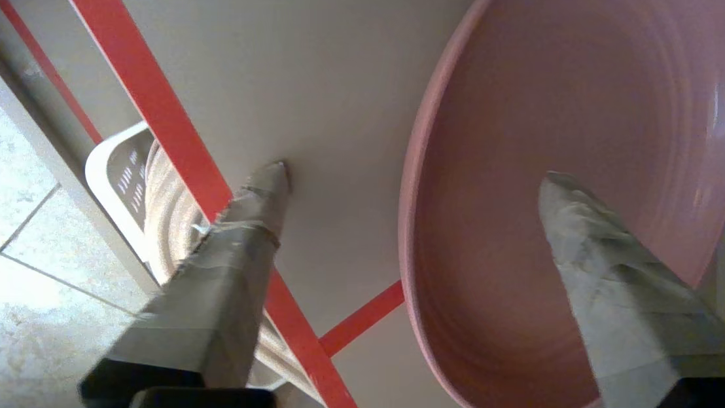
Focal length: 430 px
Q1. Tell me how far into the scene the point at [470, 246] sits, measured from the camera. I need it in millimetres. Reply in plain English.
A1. The camera sees the point at [470, 246] at a depth of 162 millimetres.

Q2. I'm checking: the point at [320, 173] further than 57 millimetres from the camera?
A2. Yes

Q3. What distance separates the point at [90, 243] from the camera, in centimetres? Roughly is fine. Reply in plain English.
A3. In camera coordinates, the point at [90, 243] has a depth of 54 centimetres.

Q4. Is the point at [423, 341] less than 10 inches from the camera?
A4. Yes

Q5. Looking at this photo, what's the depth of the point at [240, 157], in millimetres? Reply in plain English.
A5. The point at [240, 157] sits 122 millimetres from the camera.

